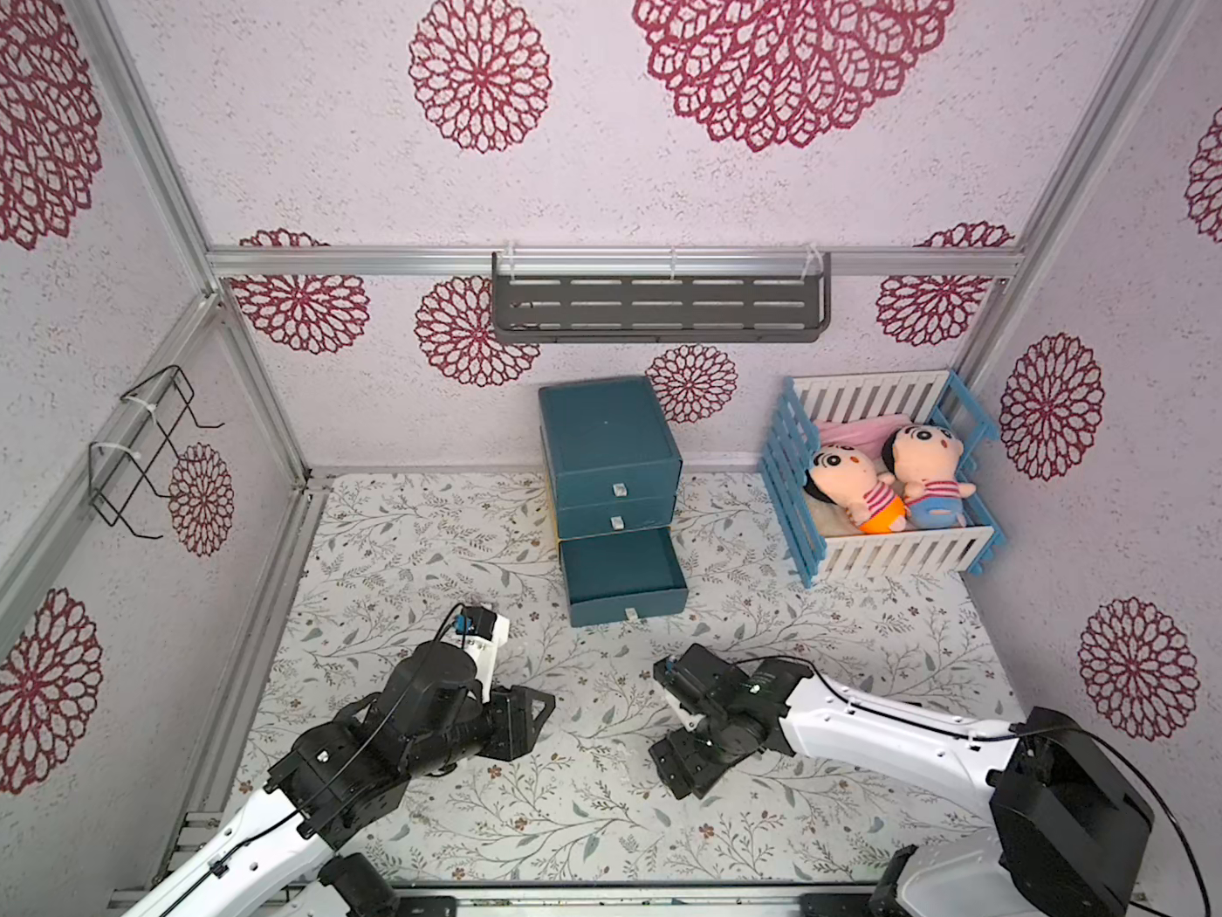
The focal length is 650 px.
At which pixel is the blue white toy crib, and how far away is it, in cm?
(874, 472), 105.8 cm
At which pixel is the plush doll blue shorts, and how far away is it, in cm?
(923, 458), 104.2 cm
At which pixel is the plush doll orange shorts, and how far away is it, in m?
(873, 499), 1.042 m
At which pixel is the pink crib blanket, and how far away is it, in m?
(871, 433), 1.148 m
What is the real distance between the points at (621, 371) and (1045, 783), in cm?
86.3
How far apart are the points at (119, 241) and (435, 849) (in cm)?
84.6
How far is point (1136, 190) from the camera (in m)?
0.790
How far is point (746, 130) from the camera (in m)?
0.835
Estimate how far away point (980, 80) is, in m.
0.798
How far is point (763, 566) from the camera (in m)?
1.104
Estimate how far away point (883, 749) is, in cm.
52.4
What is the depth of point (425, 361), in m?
1.107
